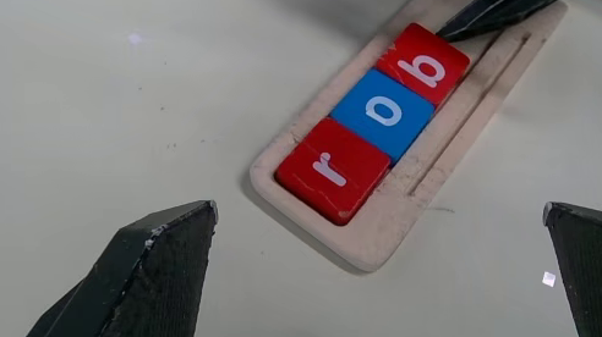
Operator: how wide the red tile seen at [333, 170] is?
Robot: 3.1 centimetres.
